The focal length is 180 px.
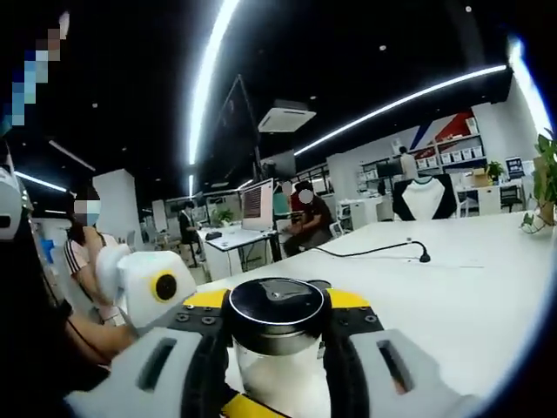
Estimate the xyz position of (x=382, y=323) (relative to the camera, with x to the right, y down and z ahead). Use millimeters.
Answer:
(193, 209, 243)

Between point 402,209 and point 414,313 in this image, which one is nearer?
point 414,313

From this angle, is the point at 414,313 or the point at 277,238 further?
the point at 277,238

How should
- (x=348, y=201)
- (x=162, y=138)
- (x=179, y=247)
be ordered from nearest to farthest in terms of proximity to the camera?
1. (x=162, y=138)
2. (x=348, y=201)
3. (x=179, y=247)

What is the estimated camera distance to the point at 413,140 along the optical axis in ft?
12.725

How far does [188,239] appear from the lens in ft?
11.606

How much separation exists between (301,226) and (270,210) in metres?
1.536

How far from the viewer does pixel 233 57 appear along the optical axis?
5.282 ft

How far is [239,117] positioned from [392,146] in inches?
209.65

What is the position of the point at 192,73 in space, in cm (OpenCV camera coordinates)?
(-106.7, -172.7, 169.9)

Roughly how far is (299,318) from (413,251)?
0.643 metres

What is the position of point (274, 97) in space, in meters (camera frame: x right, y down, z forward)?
(-0.026, -1.858, 2.693)

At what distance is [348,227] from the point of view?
367.2cm

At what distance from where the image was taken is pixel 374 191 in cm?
519.2

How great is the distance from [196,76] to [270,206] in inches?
86.39

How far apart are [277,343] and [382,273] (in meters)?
0.490

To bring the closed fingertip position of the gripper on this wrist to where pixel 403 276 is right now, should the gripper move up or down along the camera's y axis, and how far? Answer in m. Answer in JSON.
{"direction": "down", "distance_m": 0.125}

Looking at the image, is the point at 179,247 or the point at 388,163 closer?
the point at 388,163

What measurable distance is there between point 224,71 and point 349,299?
2.640m

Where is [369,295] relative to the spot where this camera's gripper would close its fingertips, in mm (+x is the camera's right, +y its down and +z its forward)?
(205, 147, 224)

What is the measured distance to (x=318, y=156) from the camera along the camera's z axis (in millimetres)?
5765

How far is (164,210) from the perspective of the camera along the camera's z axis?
505.3 centimetres

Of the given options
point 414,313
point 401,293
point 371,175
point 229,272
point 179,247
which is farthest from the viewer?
point 371,175

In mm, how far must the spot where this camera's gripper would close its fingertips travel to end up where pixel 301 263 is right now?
599

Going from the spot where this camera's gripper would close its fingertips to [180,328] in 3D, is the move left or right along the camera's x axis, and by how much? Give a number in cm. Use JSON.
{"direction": "left", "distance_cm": 5.1}

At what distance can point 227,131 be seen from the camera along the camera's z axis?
93.1 cm

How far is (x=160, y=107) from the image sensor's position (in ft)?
7.010
